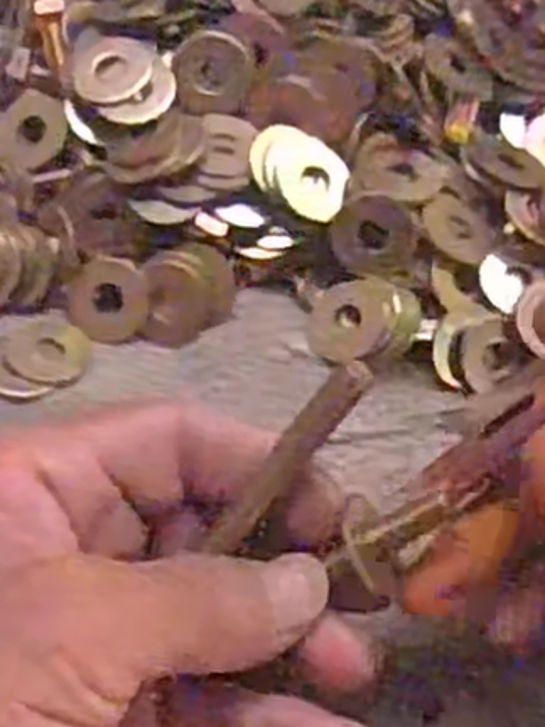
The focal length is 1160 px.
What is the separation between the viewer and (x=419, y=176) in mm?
301

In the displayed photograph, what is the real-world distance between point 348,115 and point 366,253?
0.123 ft

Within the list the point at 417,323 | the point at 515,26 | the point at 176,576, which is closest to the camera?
the point at 176,576

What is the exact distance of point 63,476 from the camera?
0.718ft

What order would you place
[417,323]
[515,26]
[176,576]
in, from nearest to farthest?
[176,576] < [417,323] < [515,26]

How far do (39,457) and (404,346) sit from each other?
10.8 cm

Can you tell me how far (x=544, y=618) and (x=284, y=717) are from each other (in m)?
0.056

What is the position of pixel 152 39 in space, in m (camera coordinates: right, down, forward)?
(-0.031, -0.084, 0.303)

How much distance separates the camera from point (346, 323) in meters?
0.295

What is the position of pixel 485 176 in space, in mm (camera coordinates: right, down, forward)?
(56, -49, 302)

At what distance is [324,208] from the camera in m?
0.293

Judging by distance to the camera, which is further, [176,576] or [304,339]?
[304,339]

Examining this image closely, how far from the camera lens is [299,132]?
295 mm

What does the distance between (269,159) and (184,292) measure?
41 mm

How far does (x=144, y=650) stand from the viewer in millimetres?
197

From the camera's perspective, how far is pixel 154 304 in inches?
11.86

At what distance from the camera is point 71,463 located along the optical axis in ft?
0.722

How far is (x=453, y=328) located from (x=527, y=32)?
9.6 cm

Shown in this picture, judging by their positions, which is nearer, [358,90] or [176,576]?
[176,576]

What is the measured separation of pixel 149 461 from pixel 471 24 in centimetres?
16.1

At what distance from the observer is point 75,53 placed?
305 mm

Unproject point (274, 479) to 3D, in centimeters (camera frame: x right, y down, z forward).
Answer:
(0.0, 2.3, 22.7)
